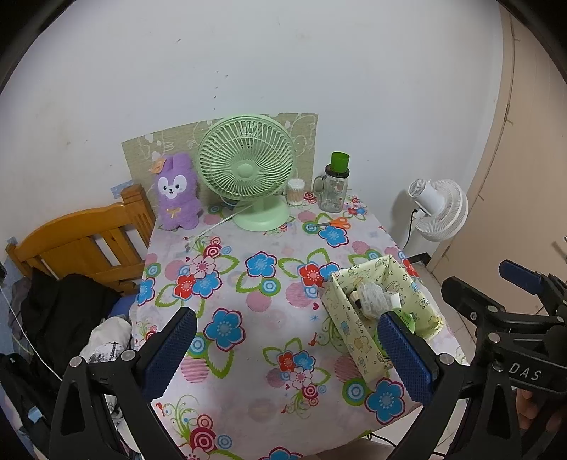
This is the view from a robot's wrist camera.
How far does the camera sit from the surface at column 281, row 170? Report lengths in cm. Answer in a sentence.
The surface at column 281, row 170 sits about 44.7 cm away.

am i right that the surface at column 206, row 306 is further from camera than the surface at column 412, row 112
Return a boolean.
False

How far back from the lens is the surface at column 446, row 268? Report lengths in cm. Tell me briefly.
Around 124.9 cm.

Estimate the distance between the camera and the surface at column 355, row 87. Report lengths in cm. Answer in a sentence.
The surface at column 355, row 87 sits about 52.1 cm away.

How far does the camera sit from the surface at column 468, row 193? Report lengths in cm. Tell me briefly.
Roughly 98.8 cm from the viewpoint.

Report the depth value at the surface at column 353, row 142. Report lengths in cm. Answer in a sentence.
The depth is 66.9 cm.

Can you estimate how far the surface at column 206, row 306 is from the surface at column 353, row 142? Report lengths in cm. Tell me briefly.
Roughly 67.9 cm.

